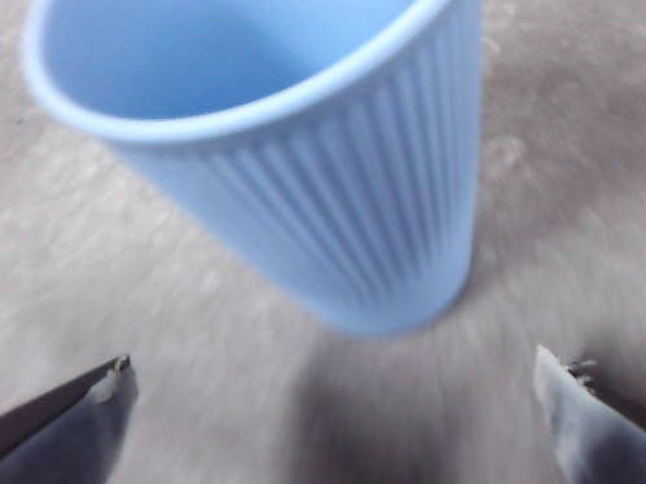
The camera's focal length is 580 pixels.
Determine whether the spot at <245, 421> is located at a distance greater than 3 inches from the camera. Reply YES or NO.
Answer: YES.
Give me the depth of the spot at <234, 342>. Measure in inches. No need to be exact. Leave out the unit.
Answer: 7
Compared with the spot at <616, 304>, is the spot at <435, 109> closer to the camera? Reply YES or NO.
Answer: YES.
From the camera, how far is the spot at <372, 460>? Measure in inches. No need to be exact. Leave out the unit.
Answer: 6
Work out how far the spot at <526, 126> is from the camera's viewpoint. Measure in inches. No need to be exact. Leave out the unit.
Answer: 8
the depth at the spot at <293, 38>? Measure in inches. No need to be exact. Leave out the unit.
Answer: 6
